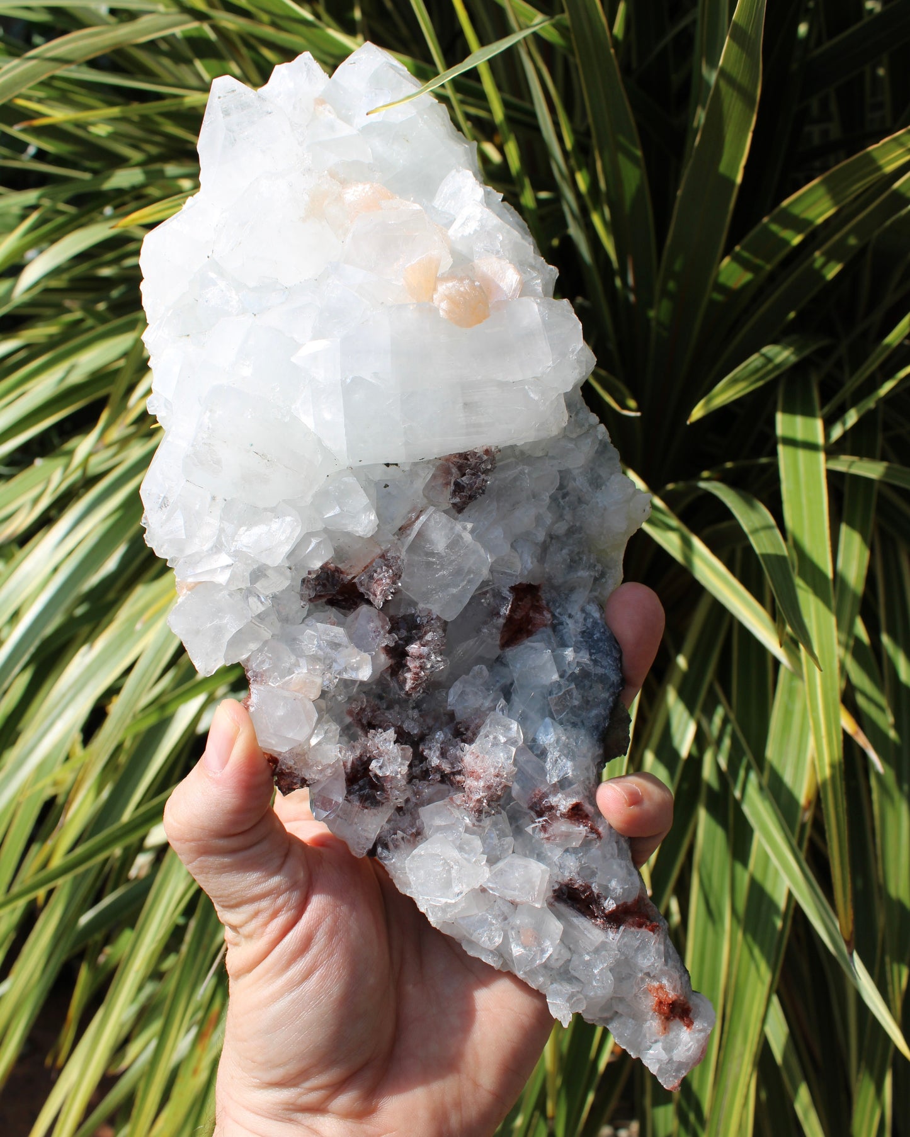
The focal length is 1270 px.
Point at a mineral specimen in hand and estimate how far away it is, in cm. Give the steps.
Pixel: (404, 522)
Opposite edges: (276, 68), (667, 1079)
Size in the image = √((667 - 276)² + (1079 - 68)²) = 1084 px
Actual size ≈ 28.0 cm
Depth = focal length × actual size / size in the image = 1270 × 28.0 / 1084 = 32.8 cm
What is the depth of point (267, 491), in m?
0.311
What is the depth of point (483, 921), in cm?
32.8
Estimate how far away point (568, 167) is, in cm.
47.4
